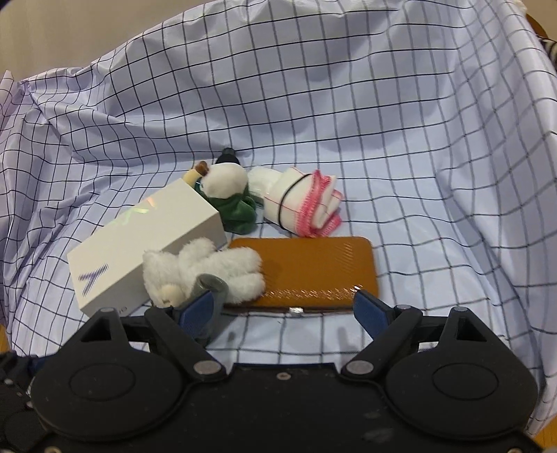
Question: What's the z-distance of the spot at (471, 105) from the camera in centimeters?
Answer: Somewhere near 25.8 cm.

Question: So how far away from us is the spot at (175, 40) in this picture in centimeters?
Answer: Close to 29.2 cm.

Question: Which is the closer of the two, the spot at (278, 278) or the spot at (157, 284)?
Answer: I'd say the spot at (157, 284).

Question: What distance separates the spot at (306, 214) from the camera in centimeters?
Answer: I'd estimate 26.0 cm.

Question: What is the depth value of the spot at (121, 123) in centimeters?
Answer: I'd say 33.4 cm.

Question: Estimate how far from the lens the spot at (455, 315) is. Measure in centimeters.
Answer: Its depth is about 7.6 cm.

